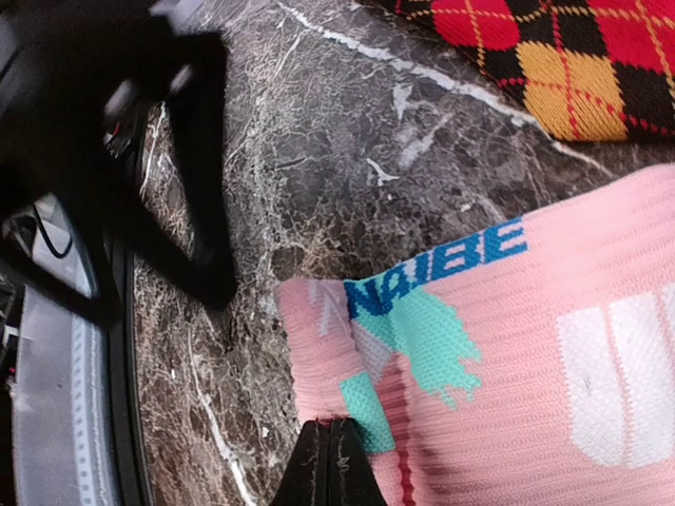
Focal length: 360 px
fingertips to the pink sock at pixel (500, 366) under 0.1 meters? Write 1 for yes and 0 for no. 1
